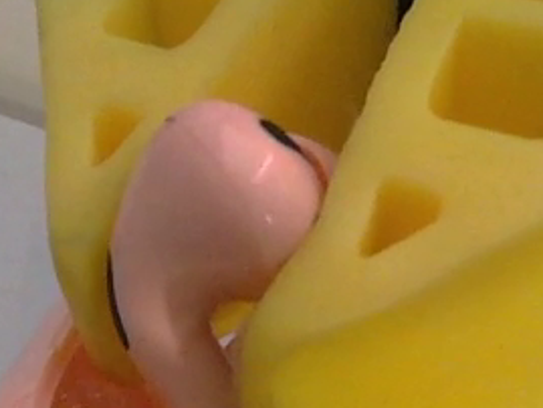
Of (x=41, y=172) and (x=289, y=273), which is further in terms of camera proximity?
(x=41, y=172)

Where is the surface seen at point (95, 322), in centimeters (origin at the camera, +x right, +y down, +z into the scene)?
(-1.4, 0.9, 6.3)

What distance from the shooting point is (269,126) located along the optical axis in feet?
0.191

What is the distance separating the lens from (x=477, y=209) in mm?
54

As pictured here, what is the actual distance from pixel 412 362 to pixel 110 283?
2.4 cm

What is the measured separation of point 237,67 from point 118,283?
0.022m

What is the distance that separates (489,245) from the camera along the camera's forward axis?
5.2 cm

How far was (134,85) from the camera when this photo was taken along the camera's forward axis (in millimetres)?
69

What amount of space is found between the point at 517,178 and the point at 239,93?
1.01 inches

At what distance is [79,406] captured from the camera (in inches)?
2.64

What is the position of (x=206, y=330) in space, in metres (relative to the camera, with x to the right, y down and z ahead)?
(-0.005, 0.010, 0.061)

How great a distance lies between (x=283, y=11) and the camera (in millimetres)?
74

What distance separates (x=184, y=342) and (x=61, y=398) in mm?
13

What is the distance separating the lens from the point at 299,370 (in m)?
0.053

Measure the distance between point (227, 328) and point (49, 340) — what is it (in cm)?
1.7

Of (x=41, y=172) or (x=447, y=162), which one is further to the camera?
(x=41, y=172)

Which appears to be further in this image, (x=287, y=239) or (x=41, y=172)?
(x=41, y=172)

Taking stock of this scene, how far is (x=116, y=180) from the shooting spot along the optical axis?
0.064m

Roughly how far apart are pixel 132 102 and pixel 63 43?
0.038 ft

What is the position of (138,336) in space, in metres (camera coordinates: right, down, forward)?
(-0.010, 0.010, 0.060)

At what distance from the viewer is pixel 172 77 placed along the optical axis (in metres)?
0.069
